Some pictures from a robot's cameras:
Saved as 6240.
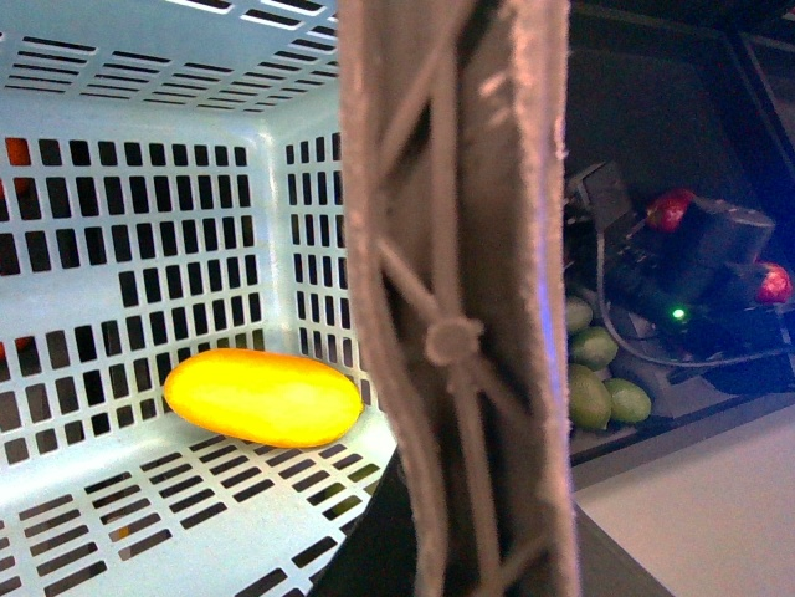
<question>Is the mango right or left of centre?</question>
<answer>left</answer>
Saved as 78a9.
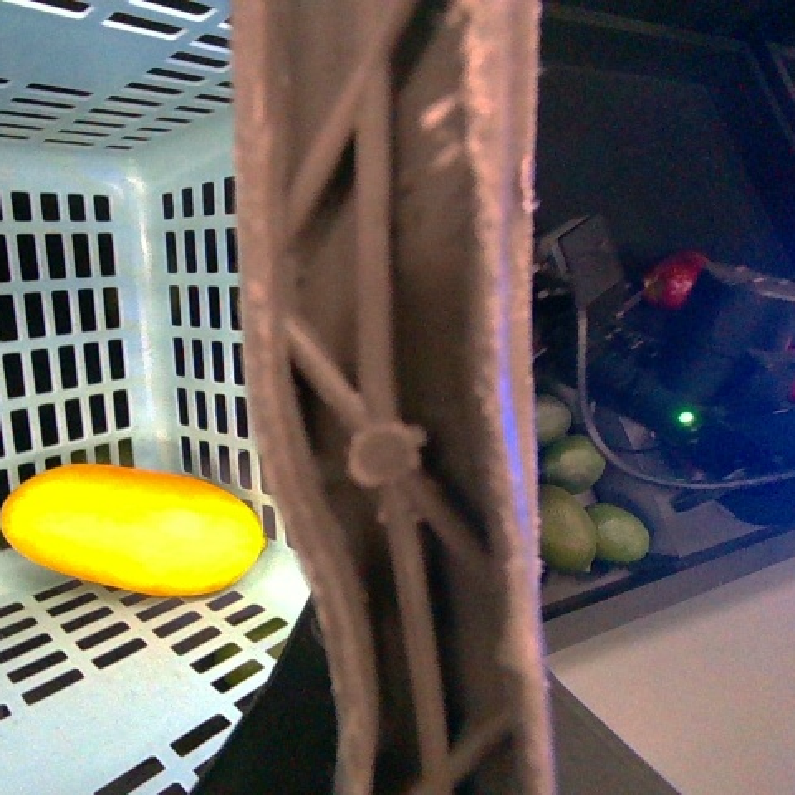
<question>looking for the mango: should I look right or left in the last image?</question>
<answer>left</answer>
